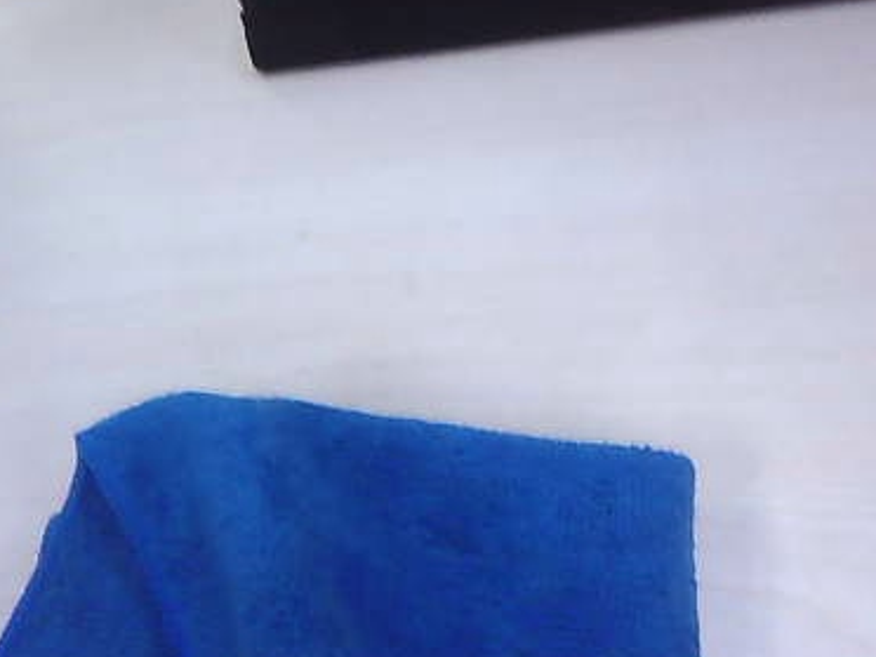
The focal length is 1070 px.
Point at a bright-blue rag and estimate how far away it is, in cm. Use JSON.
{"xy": [479, 594], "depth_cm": 21.1}
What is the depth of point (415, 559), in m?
0.217
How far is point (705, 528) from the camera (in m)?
0.244
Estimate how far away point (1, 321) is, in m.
0.327
